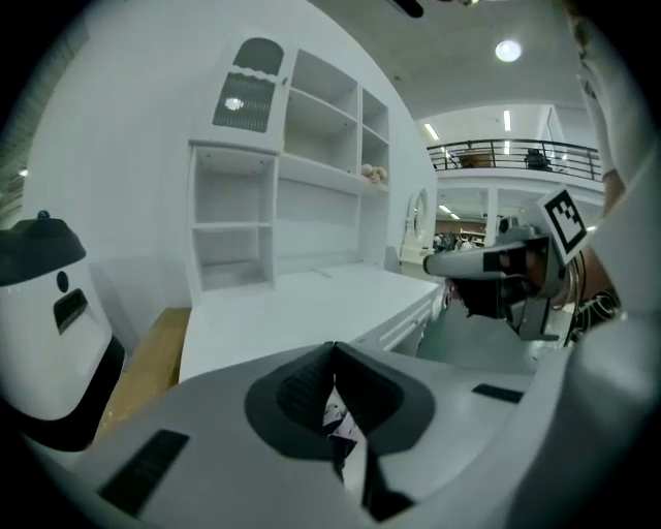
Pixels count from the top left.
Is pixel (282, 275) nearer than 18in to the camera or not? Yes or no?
no
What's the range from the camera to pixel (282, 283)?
661mm
